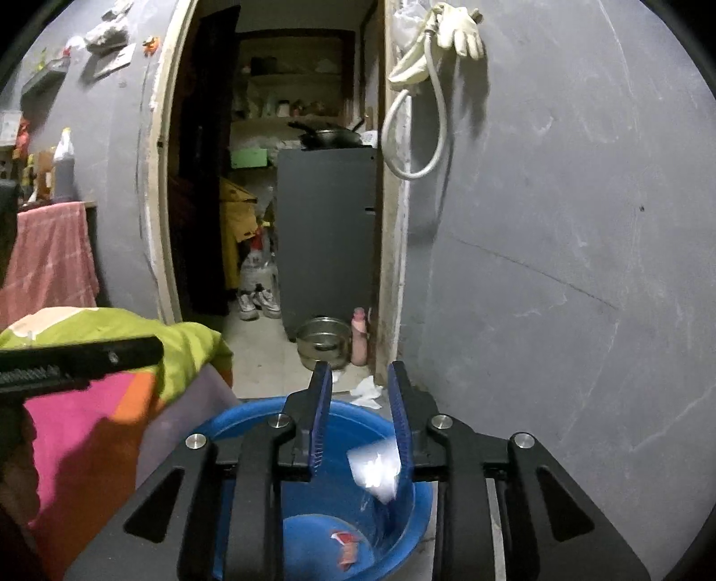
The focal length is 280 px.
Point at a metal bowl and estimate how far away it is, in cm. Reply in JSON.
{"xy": [321, 338], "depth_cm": 110.6}
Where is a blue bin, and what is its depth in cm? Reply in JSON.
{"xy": [329, 505], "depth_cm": 37.1}
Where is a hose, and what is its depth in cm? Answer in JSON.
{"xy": [403, 93], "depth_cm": 52.6}
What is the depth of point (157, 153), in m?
0.549
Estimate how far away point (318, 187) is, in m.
1.027
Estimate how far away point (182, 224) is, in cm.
79.6
